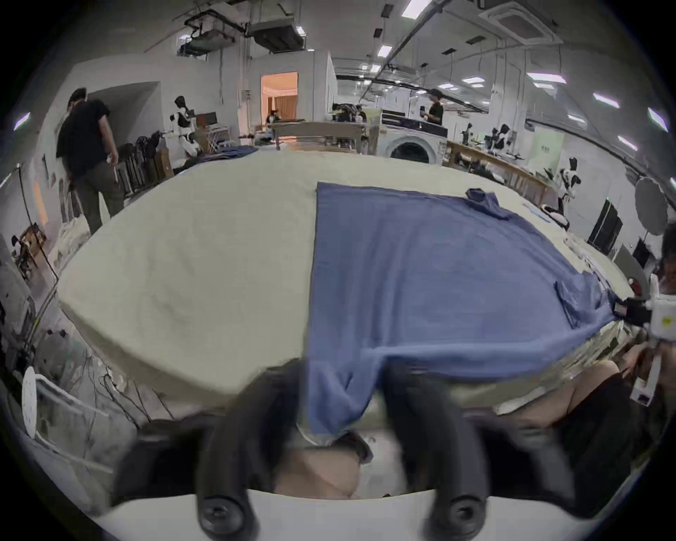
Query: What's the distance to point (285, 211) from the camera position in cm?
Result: 34.6 cm.
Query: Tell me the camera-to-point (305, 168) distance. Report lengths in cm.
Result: 59.8 cm.
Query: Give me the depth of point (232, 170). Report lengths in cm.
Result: 59.1 cm.
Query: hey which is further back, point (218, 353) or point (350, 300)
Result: Point (350, 300).
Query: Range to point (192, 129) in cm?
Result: 227.0 cm.
